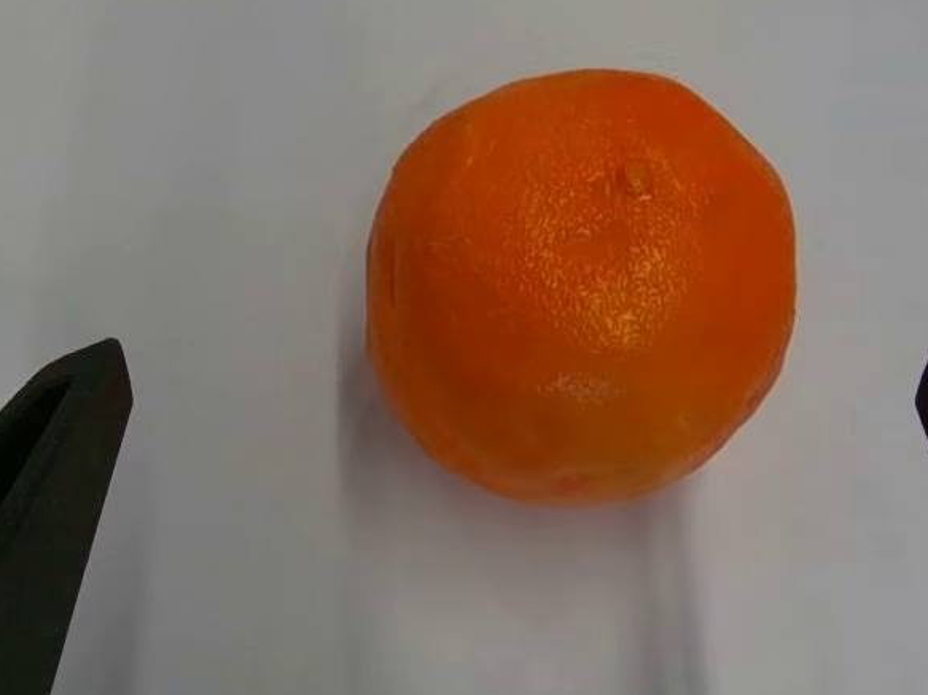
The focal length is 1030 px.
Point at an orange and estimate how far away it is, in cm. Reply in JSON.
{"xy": [583, 293], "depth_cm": 15.6}
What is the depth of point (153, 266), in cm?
23.3
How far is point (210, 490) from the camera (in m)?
0.212
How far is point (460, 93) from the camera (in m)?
0.257
